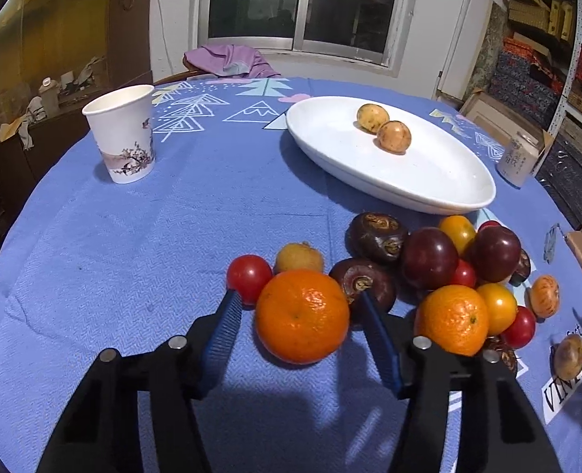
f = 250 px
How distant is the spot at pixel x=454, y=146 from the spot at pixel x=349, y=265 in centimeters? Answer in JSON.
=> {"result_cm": 28.8}
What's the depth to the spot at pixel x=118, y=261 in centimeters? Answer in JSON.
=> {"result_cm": 14.5}
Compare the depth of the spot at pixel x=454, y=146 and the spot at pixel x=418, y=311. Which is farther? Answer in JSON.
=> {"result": "spot at pixel x=454, y=146"}
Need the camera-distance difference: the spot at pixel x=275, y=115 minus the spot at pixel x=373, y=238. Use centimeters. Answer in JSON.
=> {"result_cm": 17.0}
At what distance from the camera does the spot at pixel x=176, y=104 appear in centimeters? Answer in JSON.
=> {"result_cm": 34.8}
